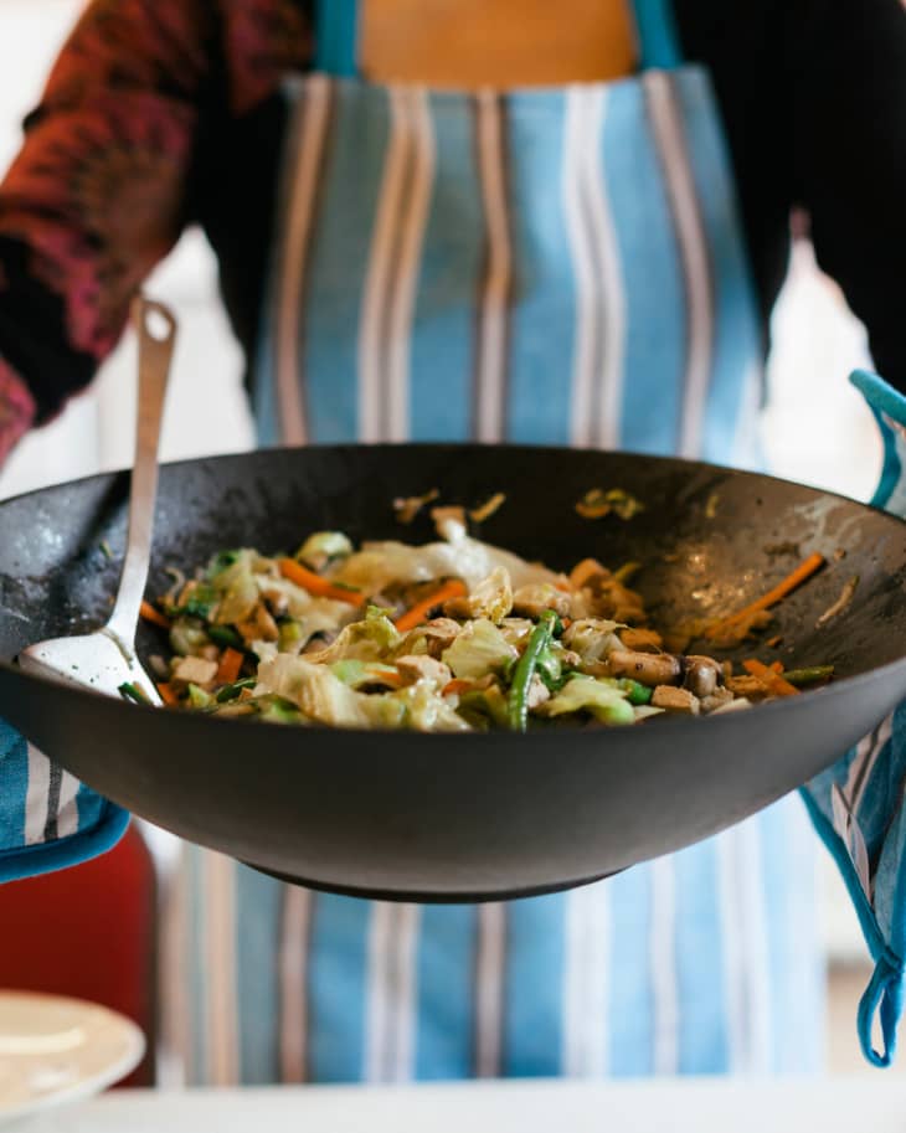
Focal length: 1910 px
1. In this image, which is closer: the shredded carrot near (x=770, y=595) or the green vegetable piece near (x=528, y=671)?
the green vegetable piece
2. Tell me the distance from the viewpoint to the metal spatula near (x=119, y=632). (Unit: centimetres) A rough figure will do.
~71 centimetres
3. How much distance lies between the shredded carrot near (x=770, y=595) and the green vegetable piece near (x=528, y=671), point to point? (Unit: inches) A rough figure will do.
~6 inches
